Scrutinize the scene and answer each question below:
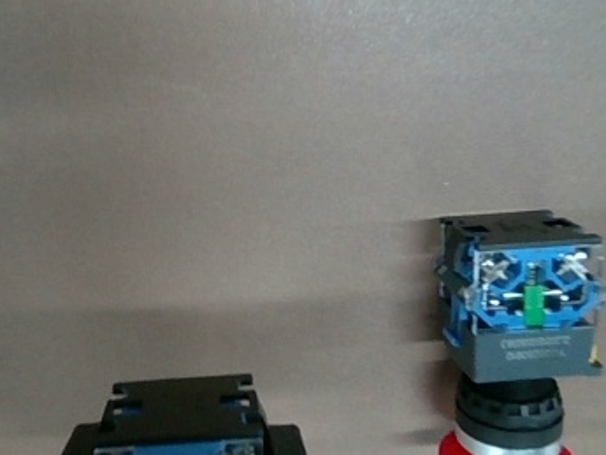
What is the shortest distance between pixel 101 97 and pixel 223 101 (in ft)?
0.106

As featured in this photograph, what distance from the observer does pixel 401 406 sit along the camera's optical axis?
218mm

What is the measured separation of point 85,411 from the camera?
20.4 centimetres

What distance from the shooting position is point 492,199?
0.198 meters

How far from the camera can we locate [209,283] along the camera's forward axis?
195 millimetres

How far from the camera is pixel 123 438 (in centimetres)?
13.5

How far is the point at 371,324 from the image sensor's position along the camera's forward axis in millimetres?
207

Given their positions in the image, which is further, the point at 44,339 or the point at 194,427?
the point at 44,339

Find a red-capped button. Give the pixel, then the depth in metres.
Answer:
[513,352], 0.181 metres

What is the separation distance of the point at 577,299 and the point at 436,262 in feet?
0.124

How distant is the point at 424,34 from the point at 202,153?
0.216 feet

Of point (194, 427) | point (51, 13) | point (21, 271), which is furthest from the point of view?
point (21, 271)

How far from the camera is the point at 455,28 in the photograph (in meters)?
0.180

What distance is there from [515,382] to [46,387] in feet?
0.441

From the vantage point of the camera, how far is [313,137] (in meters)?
0.185

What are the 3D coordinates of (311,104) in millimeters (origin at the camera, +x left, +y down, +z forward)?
(-2, -33, 182)

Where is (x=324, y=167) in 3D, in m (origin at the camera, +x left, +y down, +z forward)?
(-0.005, -0.016, 0.188)

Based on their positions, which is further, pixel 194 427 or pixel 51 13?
pixel 51 13
